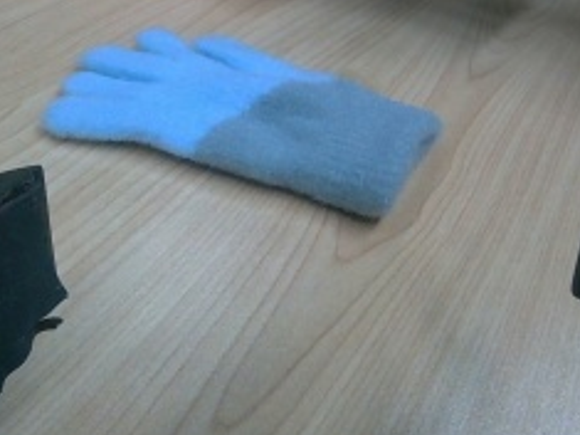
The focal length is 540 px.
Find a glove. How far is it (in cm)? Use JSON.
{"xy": [272, 122], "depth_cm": 18.3}
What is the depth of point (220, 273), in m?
0.15
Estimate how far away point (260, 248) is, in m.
0.16
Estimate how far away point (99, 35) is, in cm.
24.1
